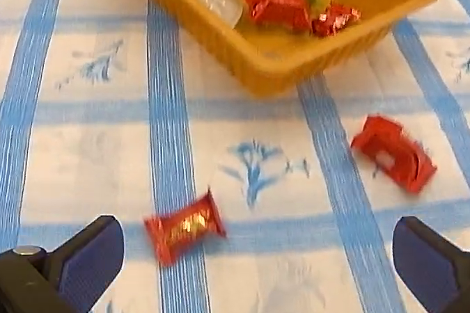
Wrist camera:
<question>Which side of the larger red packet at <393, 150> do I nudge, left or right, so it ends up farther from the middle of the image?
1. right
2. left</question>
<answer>2.</answer>
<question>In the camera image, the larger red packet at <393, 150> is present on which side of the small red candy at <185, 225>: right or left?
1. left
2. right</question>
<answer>2.</answer>
